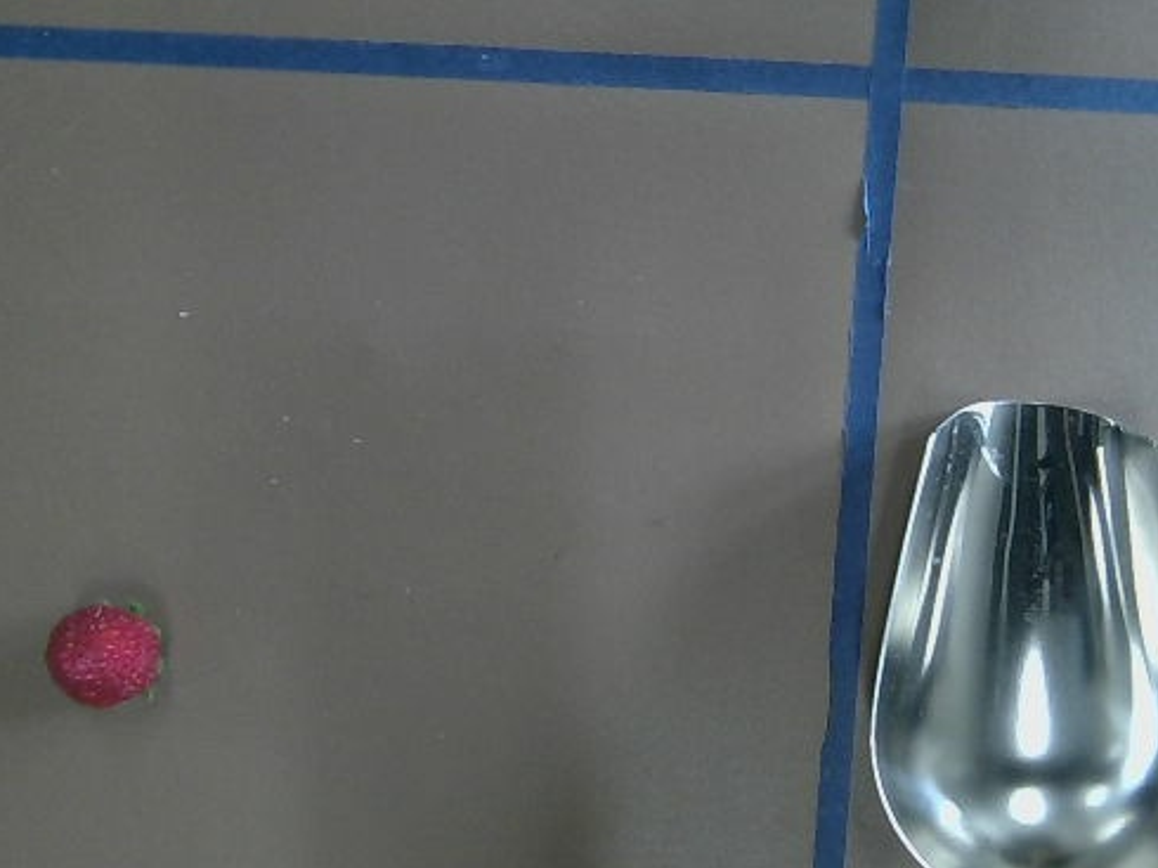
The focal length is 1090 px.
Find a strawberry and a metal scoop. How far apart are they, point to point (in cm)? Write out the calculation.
Strawberry: pixel (105, 656), depth ≈ 32.7 cm
Metal scoop: pixel (1045, 672), depth ≈ 31.8 cm
Gap across the image ≈ 27.8 cm
Depth gap = 32.7 - 31.8 = 0.9 cm
Total distance = sqrt(gap across the image^2 + depth gap^2) = sqrt(27.8^2 + 0.9^2) = 27.8 cm
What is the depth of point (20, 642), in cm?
35.1
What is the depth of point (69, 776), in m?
0.354
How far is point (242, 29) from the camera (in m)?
0.334
